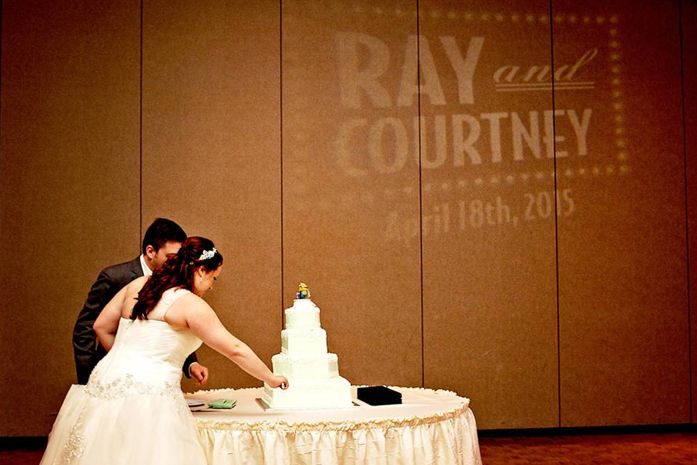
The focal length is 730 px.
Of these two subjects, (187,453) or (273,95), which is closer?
(187,453)

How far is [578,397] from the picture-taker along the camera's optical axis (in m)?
5.91

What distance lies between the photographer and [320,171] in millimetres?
5836

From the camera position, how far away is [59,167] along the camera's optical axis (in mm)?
5682

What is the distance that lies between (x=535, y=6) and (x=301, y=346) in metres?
3.98

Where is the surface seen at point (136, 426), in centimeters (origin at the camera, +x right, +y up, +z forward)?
(-80, -73, 275)

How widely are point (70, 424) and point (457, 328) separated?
3.56 metres

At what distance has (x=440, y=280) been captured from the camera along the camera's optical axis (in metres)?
5.88

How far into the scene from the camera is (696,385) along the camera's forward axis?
6.02 m

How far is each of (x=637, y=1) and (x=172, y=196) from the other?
4167 millimetres

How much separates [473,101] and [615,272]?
1818mm

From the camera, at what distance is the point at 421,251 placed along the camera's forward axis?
5878 millimetres

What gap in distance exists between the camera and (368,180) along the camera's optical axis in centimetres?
587

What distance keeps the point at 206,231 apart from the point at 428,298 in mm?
1831

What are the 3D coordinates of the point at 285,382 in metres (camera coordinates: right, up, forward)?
(-0.28, -0.65, 3.20)

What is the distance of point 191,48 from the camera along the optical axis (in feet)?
19.0

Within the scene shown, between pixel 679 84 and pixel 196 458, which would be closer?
pixel 196 458

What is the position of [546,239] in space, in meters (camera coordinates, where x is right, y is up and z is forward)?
(1.62, -0.06, 5.96)

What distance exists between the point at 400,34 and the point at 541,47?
119 centimetres

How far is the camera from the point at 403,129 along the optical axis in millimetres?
5917

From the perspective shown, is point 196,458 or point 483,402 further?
point 483,402
